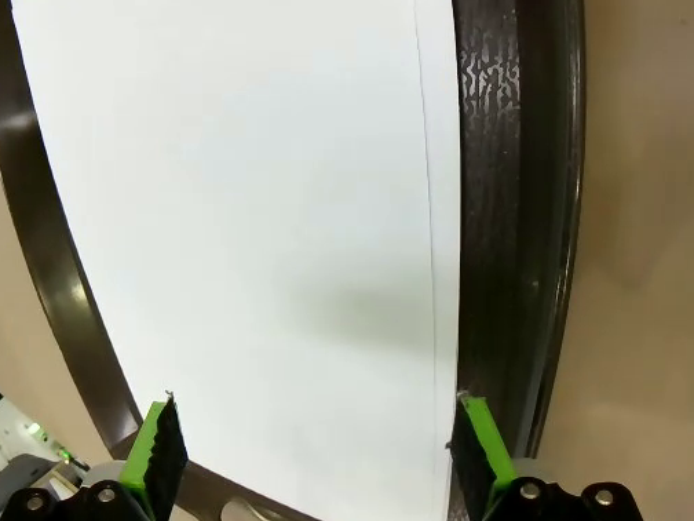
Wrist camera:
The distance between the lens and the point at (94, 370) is 0.307 meters.
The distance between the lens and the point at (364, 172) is 0.157 meters.
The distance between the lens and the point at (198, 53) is 0.167 meters.
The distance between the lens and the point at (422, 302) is 0.167 meters.
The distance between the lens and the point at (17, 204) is 0.244 meters.
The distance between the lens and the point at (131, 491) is 0.092 meters.
